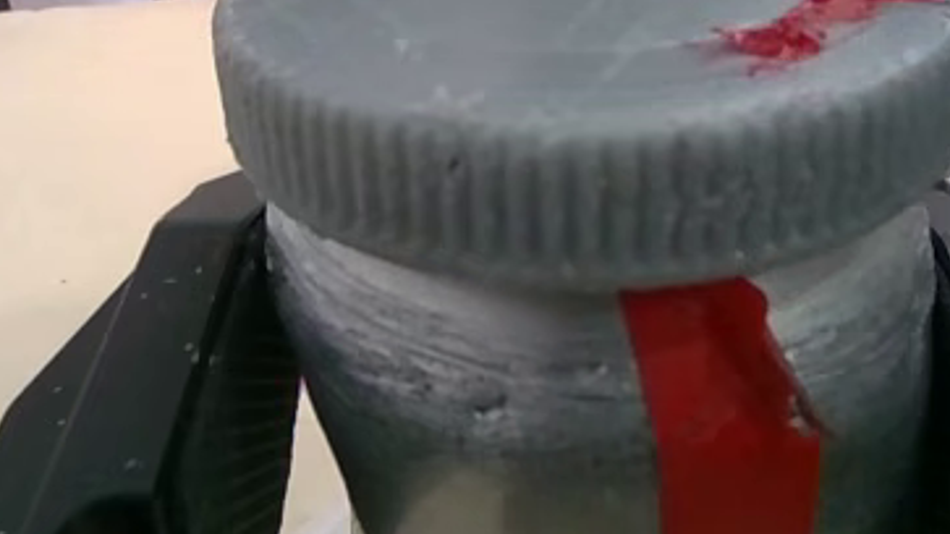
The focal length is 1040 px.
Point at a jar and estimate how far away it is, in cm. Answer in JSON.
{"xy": [592, 137], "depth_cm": 5.5}
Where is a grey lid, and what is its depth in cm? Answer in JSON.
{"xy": [451, 134], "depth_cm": 5.6}
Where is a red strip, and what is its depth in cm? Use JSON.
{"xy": [736, 435], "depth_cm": 6.1}
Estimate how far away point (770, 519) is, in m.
0.064
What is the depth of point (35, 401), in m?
0.066
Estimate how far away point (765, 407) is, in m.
0.061
